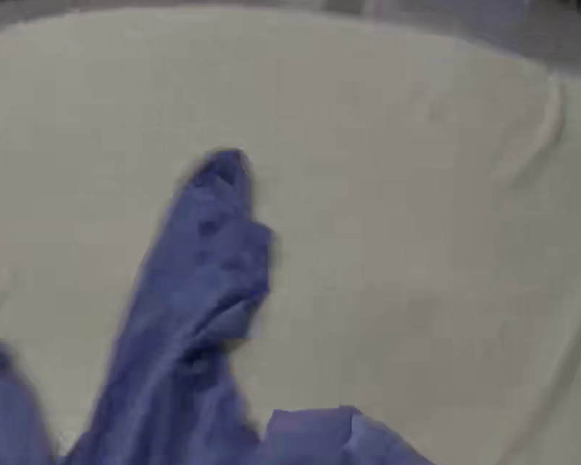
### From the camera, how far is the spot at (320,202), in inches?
Roughly 18.0 inches from the viewpoint.

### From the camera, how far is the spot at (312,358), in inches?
Roughly 12.6 inches from the viewpoint.

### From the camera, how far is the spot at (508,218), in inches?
Roughly 17.6 inches from the viewpoint.

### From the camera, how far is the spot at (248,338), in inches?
Roughly 13.1 inches from the viewpoint.

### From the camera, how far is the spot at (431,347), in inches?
Roughly 12.8 inches from the viewpoint.

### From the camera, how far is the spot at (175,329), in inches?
Roughly 12.8 inches from the viewpoint.

